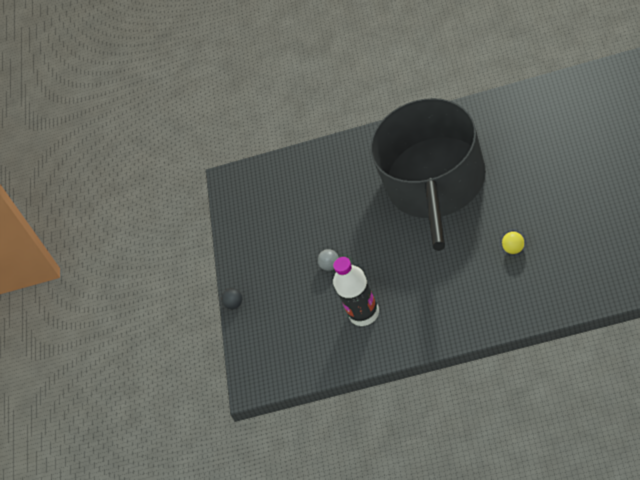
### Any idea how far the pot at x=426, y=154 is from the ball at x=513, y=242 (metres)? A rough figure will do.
0.3 m

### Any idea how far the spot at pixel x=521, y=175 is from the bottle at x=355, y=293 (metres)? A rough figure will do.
0.4 m

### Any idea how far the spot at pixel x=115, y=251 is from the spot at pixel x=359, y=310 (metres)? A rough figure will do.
1.6 m

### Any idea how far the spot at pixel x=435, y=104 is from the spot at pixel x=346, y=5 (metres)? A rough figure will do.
1.7 m

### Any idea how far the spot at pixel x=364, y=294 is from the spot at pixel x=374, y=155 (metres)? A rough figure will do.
0.3 m

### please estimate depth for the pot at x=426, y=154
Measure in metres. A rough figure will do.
3.0 m

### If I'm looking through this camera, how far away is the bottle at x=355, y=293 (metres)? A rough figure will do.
2.7 m

